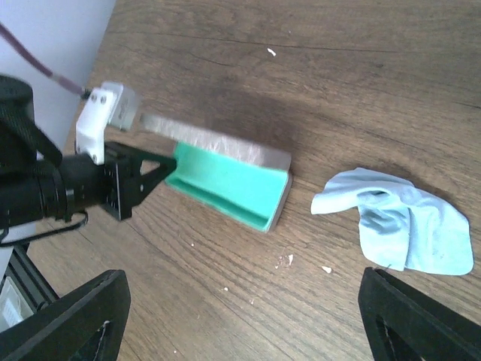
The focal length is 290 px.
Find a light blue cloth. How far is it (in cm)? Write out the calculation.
Position in the image: (411, 229)
Endpoints: (376, 263), (416, 188)
Apparent size = √((416 − 376)² + (263 − 188)²) = 85 px
Real size ≈ 7.0 cm
Depth = focal length × real size / apparent size = 290 × 7.0 / 85 = 23.9 cm
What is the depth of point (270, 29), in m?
0.347
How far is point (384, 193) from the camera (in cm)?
23.2
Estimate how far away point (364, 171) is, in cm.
25.8
